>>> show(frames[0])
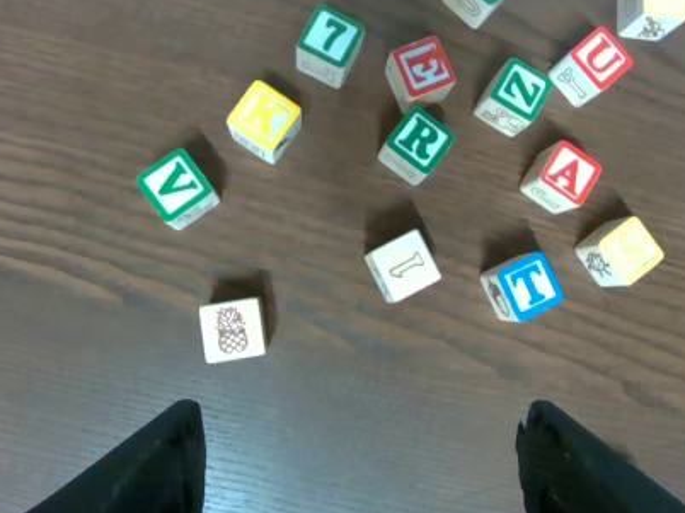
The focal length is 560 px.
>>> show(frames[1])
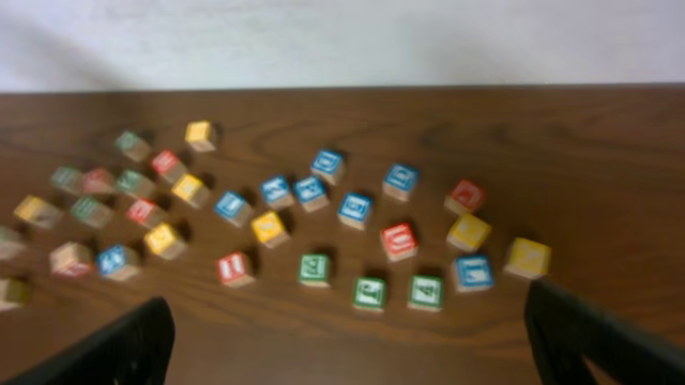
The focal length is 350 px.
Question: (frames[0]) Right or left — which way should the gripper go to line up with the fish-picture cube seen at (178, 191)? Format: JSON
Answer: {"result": "left"}

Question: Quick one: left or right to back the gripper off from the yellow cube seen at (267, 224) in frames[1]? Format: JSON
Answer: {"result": "right"}

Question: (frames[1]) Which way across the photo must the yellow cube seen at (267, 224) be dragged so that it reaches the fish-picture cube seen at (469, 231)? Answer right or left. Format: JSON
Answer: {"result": "right"}

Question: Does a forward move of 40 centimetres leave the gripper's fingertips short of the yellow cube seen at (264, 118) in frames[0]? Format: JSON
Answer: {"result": false}

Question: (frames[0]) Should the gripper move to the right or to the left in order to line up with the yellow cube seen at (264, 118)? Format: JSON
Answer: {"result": "left"}

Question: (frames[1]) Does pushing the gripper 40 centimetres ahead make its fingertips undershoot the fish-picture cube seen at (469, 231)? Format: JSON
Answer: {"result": false}

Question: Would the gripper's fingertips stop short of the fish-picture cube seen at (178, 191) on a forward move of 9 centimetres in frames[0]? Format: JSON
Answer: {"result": true}

